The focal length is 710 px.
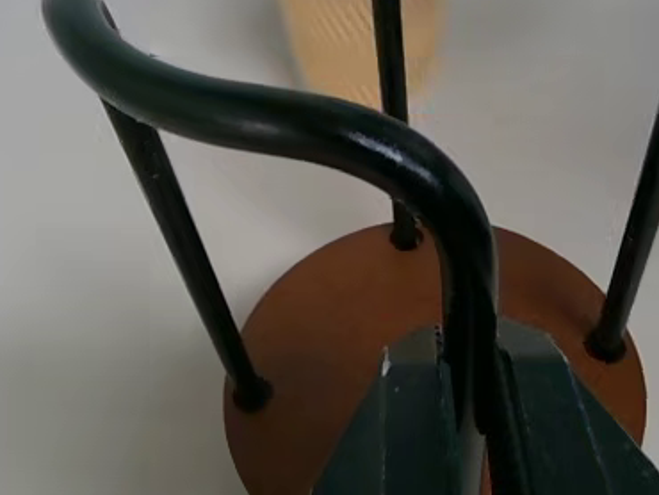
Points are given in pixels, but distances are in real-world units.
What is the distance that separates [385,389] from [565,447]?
0.76 inches

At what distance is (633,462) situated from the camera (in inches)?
2.54

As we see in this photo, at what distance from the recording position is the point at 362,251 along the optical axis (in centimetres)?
18.9

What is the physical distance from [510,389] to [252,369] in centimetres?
9.4

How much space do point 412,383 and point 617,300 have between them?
0.299 feet

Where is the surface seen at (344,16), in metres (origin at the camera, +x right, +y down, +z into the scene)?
(0.006, -0.082, 0.249)

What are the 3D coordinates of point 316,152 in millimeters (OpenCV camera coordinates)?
(-1, -9, 69)

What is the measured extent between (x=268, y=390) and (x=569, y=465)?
107 millimetres

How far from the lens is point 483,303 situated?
0.255ft

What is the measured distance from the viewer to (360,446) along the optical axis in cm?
6.9

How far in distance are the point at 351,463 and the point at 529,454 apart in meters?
0.017

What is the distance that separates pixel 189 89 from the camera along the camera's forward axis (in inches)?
2.78

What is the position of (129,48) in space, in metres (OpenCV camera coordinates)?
(-0.021, -0.021, 0.077)

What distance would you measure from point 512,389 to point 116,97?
5.2 centimetres

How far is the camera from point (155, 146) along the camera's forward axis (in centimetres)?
10.9

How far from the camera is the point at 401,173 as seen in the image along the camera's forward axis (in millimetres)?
69

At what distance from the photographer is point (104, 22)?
0.269 feet

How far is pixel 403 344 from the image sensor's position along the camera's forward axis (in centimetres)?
8.3
